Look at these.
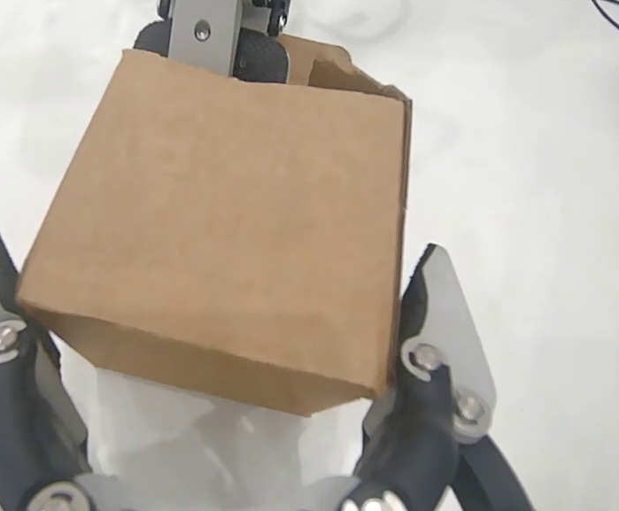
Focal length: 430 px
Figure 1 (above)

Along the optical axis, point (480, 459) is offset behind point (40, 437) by 2.4 cm.
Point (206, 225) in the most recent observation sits 9.1 cm from the camera.
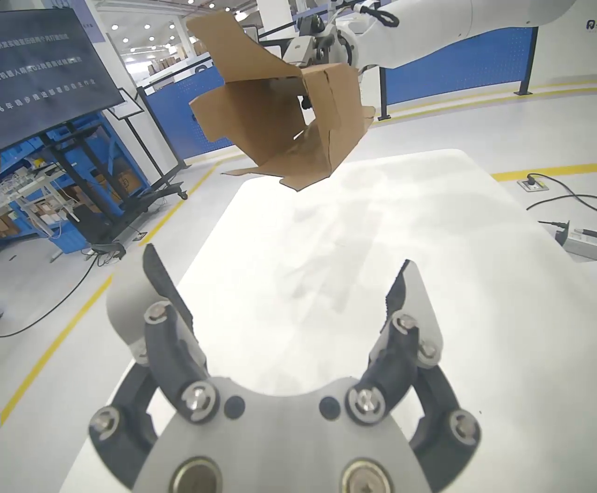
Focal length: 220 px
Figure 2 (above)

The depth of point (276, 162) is 23.7 cm.
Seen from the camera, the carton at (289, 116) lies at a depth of 25.8 cm.
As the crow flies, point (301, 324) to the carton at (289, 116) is 25.4 cm.
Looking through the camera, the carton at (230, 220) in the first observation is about 9.3 cm away.
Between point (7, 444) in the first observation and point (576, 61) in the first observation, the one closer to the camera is point (7, 444) in the first observation.
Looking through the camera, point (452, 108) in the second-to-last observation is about 23.7 cm away.
